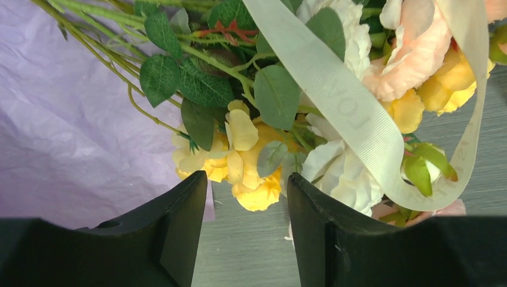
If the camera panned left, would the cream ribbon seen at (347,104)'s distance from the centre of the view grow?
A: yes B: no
A: yes
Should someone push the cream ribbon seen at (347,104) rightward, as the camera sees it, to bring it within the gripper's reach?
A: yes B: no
B: no
